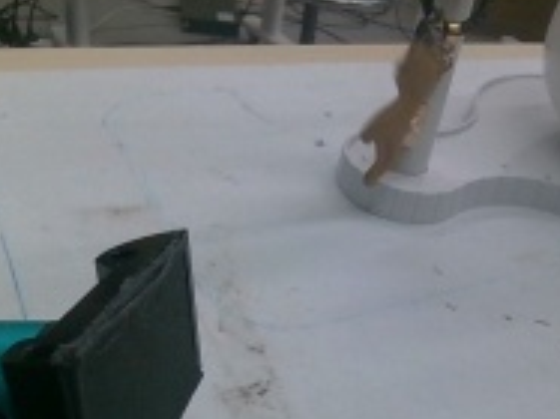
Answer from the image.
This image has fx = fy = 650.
Operator: The spot at pixel (151, 199) vs the spot at pixel (519, 46), which is nearer the lens?
Robot: spot at pixel (151, 199)
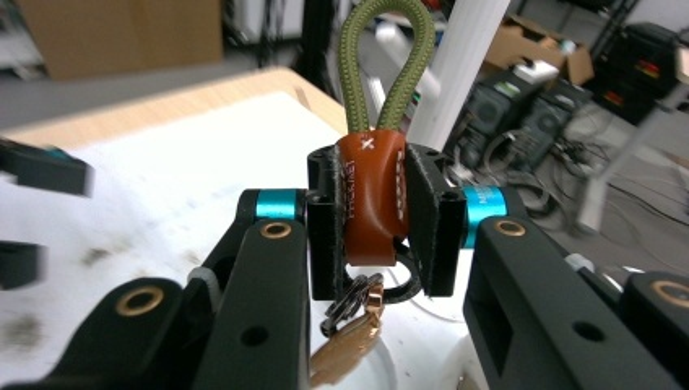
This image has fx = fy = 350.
Operator: The spot at pixel (83, 239) vs the spot at pixel (545, 86), which is nearer the lens?
Robot: spot at pixel (83, 239)
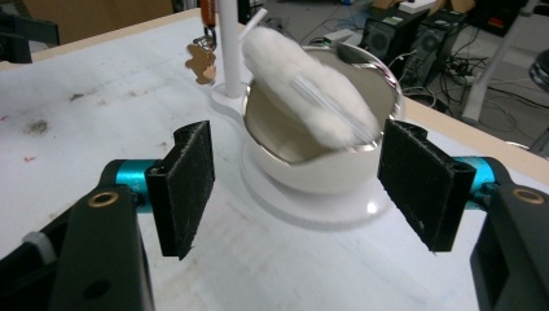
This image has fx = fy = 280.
Operator: The spot at pixel (324, 109) vs the spot at pixel (47, 157), which is nearer the lens?
Robot: spot at pixel (324, 109)
